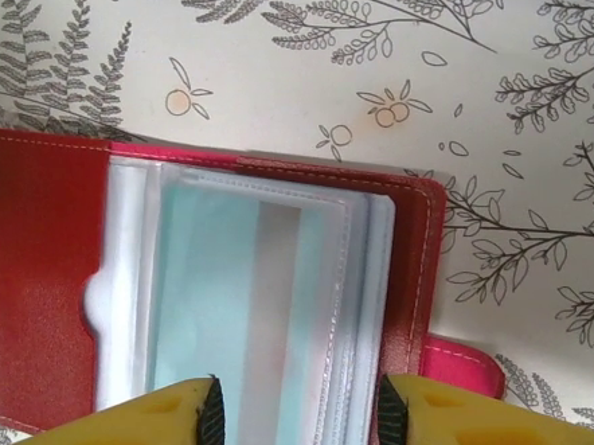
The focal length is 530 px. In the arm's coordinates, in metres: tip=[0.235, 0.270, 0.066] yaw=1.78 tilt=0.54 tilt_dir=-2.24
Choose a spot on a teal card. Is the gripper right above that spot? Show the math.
Teal card: at (238, 308)
Where the gripper would land: (362, 332)
Offset right in the image ≈ -0.035 m
Offset up in the image ≈ 0.003 m
Image right, in the arm's axes = (cos(yaw), sin(yaw)) = (cos(1.78), sin(1.78)) = (-0.208, 0.978)
Image up, in the arm's axes = (-sin(yaw), cos(yaw)) = (-0.978, -0.208)
Move = offset right × image right + offset up × image up = -0.035 × (-0.208, 0.978) + 0.003 × (-0.978, -0.208) = (0.004, -0.035) m
Goal = tip + move = (0.235, 0.270) + (0.004, -0.035) = (0.239, 0.235) m
Length of the move = √(0.004² + (-0.035)²) = 0.035 m
Lined up (within 0.02 m)? 0.035 ≥ 0.02, so no
